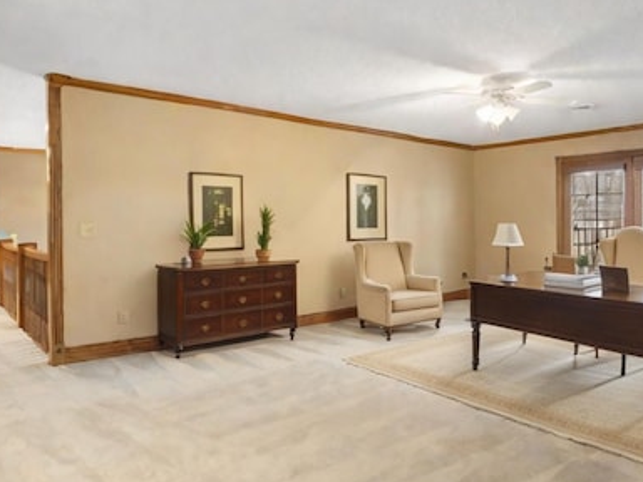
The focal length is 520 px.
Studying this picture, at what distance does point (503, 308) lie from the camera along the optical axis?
13.2ft

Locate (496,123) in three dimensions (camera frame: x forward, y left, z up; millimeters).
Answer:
(4253, -1478, 997)

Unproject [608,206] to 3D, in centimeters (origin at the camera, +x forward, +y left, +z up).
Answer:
(641, -367, 44)

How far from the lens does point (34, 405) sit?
3.64 meters

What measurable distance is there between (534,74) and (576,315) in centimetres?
192

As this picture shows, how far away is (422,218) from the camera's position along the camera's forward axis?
23.9 feet

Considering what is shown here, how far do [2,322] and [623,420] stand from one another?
664cm

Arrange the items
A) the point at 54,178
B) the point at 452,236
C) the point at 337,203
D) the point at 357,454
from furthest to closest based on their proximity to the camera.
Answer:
1. the point at 452,236
2. the point at 337,203
3. the point at 54,178
4. the point at 357,454

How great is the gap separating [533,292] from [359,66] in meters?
2.15

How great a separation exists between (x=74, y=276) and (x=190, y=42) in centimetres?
233

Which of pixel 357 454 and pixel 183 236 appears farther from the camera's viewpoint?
pixel 183 236

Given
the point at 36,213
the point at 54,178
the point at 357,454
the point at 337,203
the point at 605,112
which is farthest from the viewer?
the point at 36,213

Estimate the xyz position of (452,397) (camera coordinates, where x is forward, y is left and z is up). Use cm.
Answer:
(358, -91, -107)

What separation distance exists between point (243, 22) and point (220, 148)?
2357 mm

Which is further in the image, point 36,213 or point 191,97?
point 36,213

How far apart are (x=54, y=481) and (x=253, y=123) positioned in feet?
12.7

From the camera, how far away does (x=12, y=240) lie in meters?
8.01

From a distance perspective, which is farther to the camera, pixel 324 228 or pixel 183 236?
pixel 324 228

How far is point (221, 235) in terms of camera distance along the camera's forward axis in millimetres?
5441

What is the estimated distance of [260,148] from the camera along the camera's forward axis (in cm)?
568

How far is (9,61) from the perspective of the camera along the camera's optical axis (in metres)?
4.03

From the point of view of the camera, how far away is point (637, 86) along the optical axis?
4318mm

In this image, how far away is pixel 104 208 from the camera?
15.6ft
